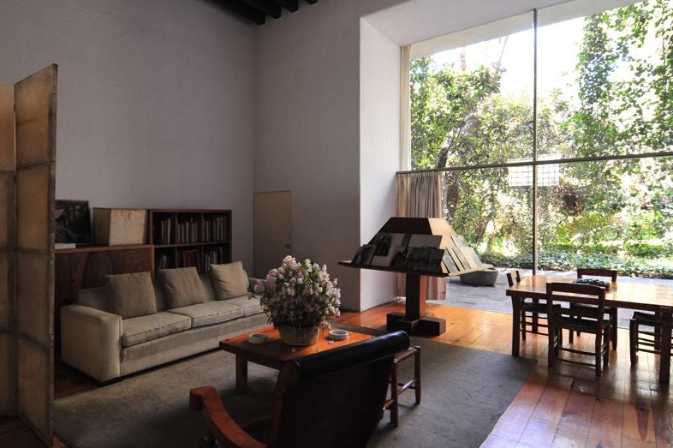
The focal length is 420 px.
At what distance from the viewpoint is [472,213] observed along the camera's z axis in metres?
7.21

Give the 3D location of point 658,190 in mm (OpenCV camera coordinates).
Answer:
(4201, -440, 5822)

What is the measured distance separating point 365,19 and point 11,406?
6.51 meters

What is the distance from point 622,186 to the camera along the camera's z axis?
19.9 ft

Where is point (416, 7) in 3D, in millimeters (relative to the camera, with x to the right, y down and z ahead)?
(1160, -3193, 6248)

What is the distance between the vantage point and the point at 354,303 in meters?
6.74

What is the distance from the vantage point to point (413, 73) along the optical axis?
769 cm

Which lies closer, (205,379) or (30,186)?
(30,186)

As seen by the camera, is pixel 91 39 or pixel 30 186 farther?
pixel 91 39

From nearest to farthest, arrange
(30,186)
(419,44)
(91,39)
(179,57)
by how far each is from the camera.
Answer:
(30,186)
(91,39)
(179,57)
(419,44)

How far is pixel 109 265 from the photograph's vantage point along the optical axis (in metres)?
4.86

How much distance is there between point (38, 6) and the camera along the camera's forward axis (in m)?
4.70

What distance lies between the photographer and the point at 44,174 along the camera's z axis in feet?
8.78

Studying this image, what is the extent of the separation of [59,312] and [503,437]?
4.22 metres

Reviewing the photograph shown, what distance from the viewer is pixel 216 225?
6589mm

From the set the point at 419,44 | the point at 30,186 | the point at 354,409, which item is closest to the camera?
the point at 354,409

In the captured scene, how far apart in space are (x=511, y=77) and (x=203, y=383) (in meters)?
6.26

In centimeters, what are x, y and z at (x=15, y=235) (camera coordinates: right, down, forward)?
(-246, 8, 301)

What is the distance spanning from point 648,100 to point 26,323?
7.39m

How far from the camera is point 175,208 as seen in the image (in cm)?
591

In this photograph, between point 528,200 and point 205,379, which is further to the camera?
point 528,200

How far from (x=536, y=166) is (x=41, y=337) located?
638cm

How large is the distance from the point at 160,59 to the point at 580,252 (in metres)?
6.87
